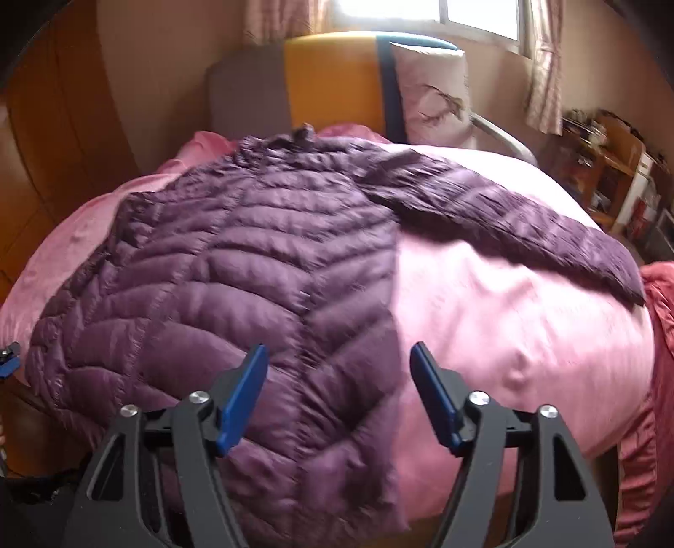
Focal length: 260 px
**Question:** The surface at (534, 362) is less than 9.2 centimeters from camera, true? (Y/N)
**Answer:** N

**Question:** How much distance separates the camera from the purple jacket located at (236, 270) (centimetres)?
**Answer:** 25.1 centimeters

**Question:** quick q: the surface at (197, 119) farther from cam than the surface at (297, 400)? (Y/N)
**Answer:** Y

**Question:** Please report how much more distance separates the camera from the surface at (509, 279) than from the surface at (292, 456). Report lengths in centimetres.
**Answer:** 10.2 centimeters

**Question:** Quick one: depth of the surface at (334, 385) (centimetres)?
**Answer:** 18.9 centimeters

**Question:** what is distance of the surface at (519, 225) to the camera
Report lengths in centimetres.
**Answer:** 30.2 centimeters

